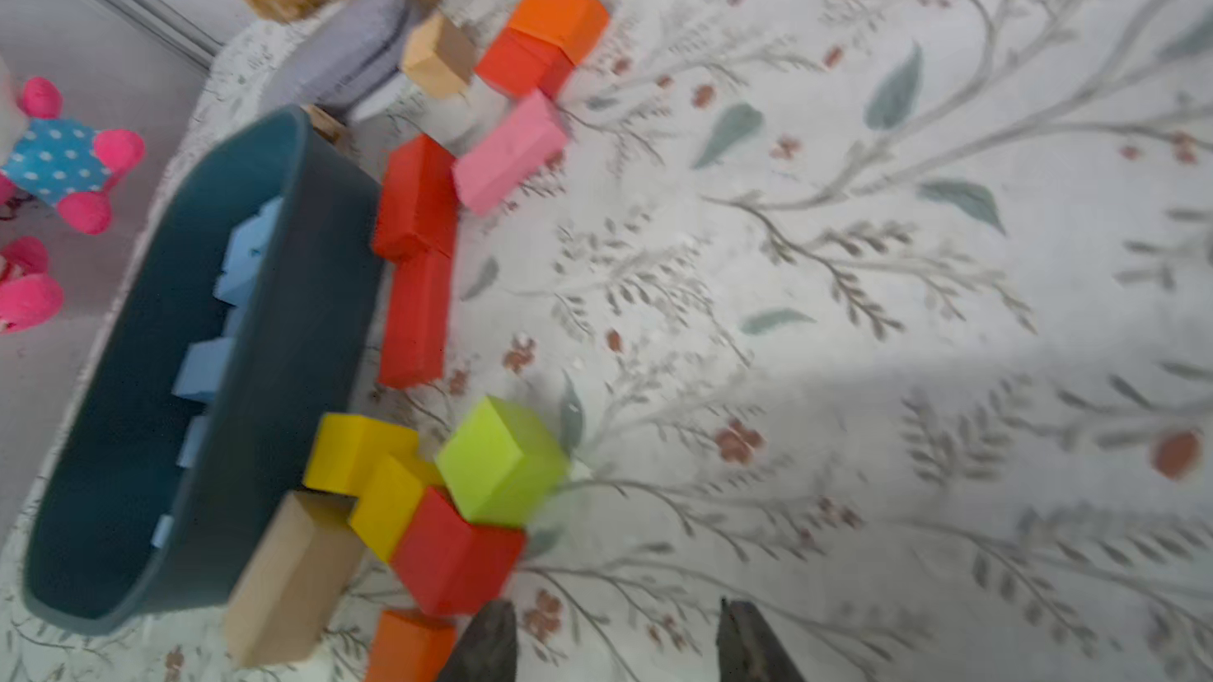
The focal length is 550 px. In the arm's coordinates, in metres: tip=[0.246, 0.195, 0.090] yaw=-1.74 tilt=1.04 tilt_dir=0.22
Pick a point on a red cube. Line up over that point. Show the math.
Red cube: pixel (455, 558)
Going straight down, the gripper lands at: (773, 630)
Gap right in the picture ≈ -0.093 m
Gap up in the picture ≈ 0.019 m
Picture right, in the arm's axes = (cos(yaw), sin(yaw)) = (cos(-1.74), sin(-1.74)) = (-0.168, -0.986)
Picture up, in the arm's axes = (-sin(yaw), cos(yaw)) = (0.986, -0.168)
Move = gap right * picture right + gap up * picture up = -0.093 * (-0.168, -0.986) + 0.019 * (0.986, -0.168) = (0.034, 0.089) m
Goal = tip + move = (0.246, 0.195) + (0.034, 0.089) = (0.280, 0.284) m
Distance to move = sqrt(0.034^2 + 0.089^2) = 0.095 m
Lined up before moving (within 0.02 m)? 0.095 >= 0.02, so no
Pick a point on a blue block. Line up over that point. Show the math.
Blue block: pixel (203, 366)
Going straight down, the gripper lands at: (773, 630)
Gap right in the picture ≈ -0.307 m
Gap up in the picture ≈ 0.122 m
Picture right, in the arm's axes = (cos(yaw), sin(yaw)) = (cos(-1.74), sin(-1.74)) = (-0.168, -0.986)
Picture up, in the arm's axes = (-sin(yaw), cos(yaw)) = (0.986, -0.168)
Move = gap right * picture right + gap up * picture up = -0.307 * (-0.168, -0.986) + 0.122 * (0.986, -0.168) = (0.172, 0.282) m
Goal = tip + move = (0.246, 0.195) + (0.172, 0.282) = (0.418, 0.477) m
Distance to move = sqrt(0.172^2 + 0.282^2) = 0.330 m
Lined up before moving (within 0.02 m)? 0.330 >= 0.02, so no
